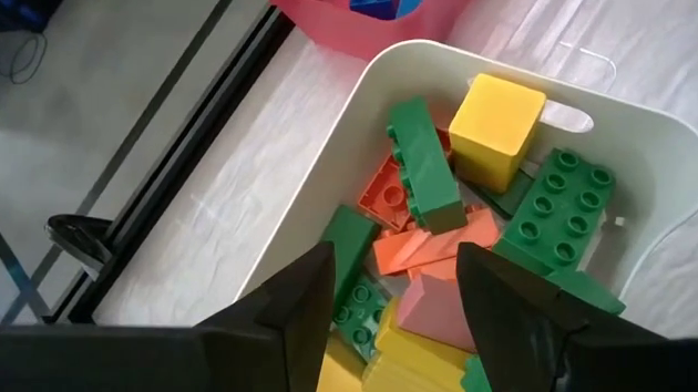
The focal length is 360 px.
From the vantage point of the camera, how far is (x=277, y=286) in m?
0.08

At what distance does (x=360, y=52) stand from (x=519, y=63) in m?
0.11

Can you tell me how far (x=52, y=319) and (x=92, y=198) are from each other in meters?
1.58

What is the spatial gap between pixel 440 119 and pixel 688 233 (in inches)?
5.50

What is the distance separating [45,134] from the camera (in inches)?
71.79

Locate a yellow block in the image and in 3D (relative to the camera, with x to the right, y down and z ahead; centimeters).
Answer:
(499, 119), at (6.2, -3.2, 14.7)

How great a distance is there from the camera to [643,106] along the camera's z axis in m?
0.13

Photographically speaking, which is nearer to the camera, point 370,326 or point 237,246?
point 370,326

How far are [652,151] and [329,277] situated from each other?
0.14 metres

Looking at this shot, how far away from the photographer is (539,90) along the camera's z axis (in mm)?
147

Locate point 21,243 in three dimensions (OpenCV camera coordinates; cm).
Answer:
(-153.9, 22.2, 168.4)

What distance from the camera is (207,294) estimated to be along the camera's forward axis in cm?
27.0

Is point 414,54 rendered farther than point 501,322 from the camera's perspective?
Yes

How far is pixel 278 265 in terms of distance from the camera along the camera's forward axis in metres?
0.18

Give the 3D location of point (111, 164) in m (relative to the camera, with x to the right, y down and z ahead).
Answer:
(-1.062, -0.141, 1.601)

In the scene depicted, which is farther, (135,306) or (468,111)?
(135,306)

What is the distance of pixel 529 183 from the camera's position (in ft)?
0.63

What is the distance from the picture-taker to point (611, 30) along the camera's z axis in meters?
0.22
